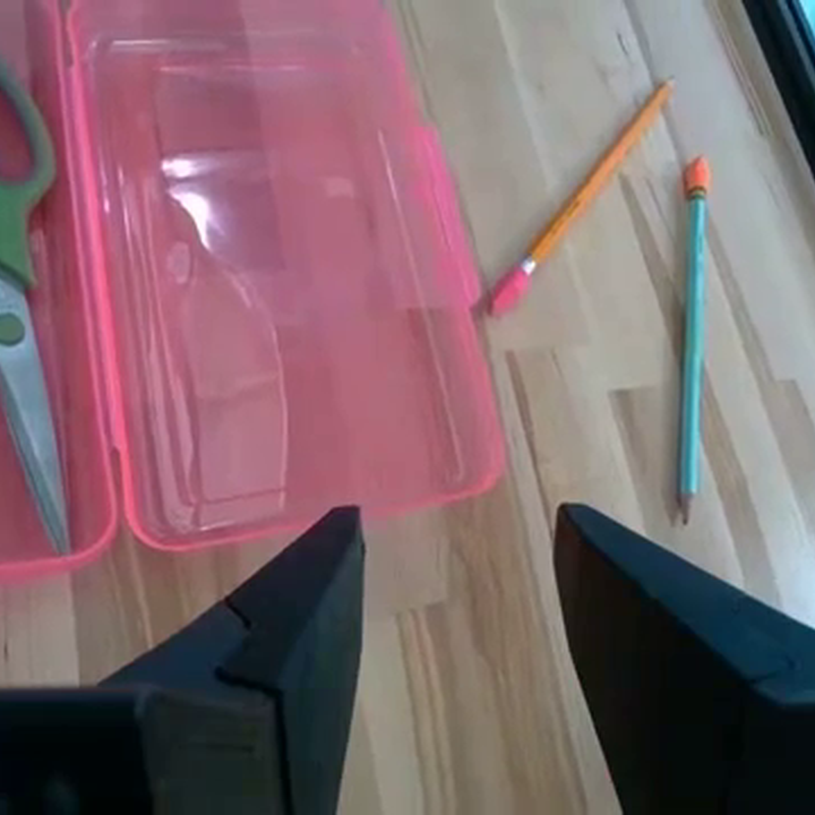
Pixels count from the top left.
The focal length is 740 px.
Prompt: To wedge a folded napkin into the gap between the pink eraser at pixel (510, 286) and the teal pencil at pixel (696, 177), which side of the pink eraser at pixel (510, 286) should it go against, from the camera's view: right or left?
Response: Right.

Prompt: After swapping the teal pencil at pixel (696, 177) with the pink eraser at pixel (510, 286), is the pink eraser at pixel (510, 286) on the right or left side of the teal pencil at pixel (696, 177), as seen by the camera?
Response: Right.

